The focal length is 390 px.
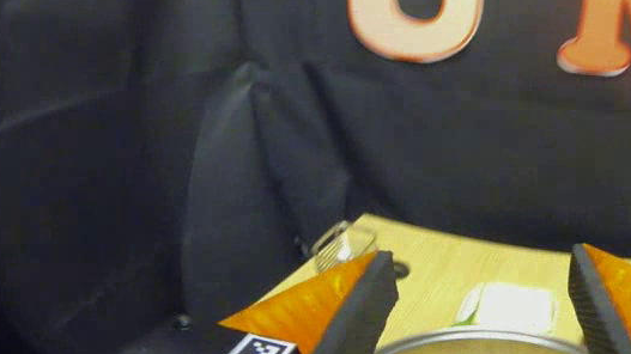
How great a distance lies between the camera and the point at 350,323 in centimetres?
10.6

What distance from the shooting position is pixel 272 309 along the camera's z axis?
0.12m

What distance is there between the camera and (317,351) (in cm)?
9.4

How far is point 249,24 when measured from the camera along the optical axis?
853mm

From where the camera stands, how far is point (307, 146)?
0.89m
